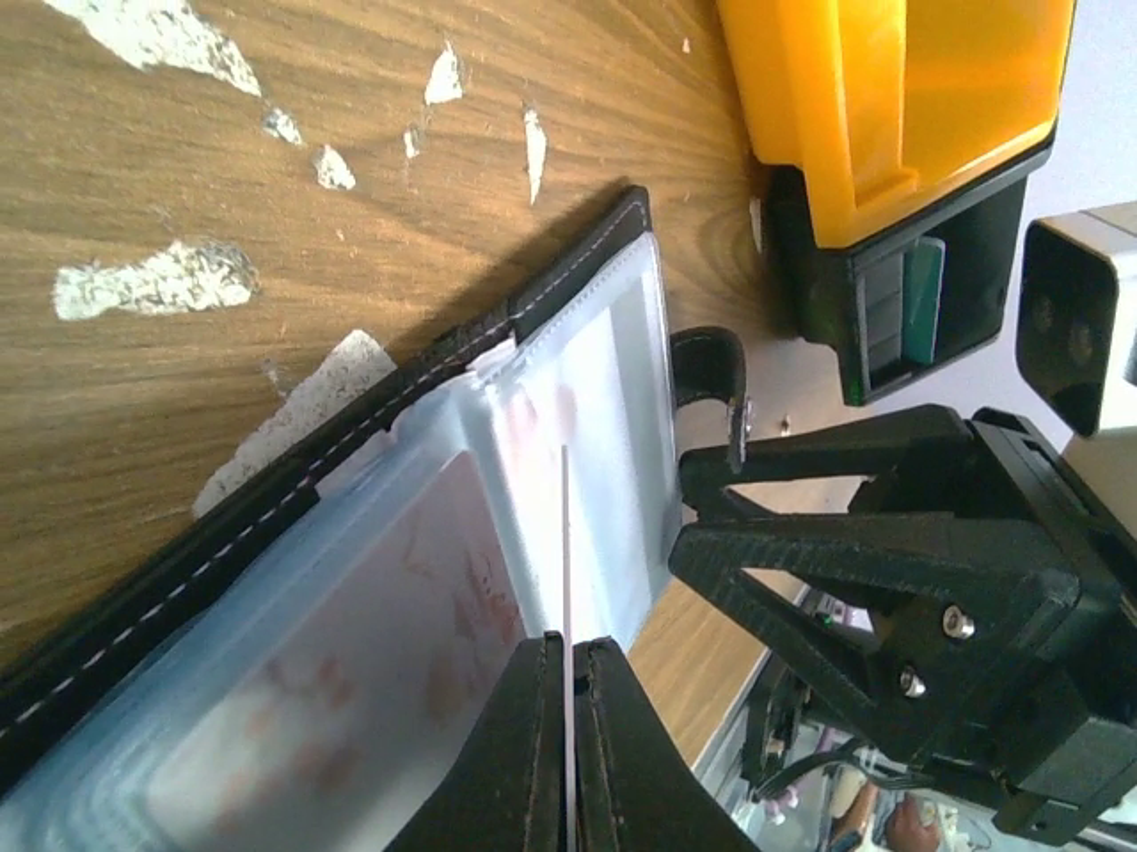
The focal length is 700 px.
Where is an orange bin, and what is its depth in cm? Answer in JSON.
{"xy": [894, 98], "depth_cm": 16.9}
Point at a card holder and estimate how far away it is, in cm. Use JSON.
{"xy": [278, 684], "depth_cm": 7.8}
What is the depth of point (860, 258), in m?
0.209
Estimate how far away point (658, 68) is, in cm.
15.4
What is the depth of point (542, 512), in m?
0.120
